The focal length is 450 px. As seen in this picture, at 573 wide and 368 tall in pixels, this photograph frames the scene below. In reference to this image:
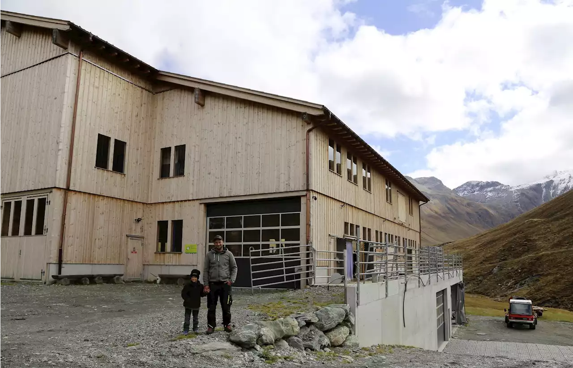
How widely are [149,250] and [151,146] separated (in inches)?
187

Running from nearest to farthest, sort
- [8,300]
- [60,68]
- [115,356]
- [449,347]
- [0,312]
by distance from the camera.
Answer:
[115,356] → [0,312] → [8,300] → [60,68] → [449,347]

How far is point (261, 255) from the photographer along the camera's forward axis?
17625mm

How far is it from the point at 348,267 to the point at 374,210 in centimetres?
687

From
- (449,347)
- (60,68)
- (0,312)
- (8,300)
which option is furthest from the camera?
(449,347)

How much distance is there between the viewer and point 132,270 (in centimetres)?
1934

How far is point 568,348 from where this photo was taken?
23297mm

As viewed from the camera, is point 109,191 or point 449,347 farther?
point 449,347

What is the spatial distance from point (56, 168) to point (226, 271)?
11577 mm

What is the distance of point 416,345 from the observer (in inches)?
595

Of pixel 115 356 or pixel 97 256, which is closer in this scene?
pixel 115 356

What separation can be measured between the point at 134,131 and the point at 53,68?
4012mm

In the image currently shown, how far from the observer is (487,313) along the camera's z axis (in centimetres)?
3769

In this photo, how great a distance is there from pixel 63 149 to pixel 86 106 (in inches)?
83.2

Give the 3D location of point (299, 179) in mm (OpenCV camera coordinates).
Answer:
(502, -162, 17047)

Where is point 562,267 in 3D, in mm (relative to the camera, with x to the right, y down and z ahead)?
(30878, 9356, 50250)

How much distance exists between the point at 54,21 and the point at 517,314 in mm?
31615

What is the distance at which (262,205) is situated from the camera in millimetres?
18016

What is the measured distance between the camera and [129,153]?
19.7 metres

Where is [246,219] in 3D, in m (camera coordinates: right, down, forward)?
(-1.62, 1.44, 18.33)

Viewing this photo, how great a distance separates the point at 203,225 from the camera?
19.1m

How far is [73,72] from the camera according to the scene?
57.5 ft

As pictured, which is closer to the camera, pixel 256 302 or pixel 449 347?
pixel 256 302
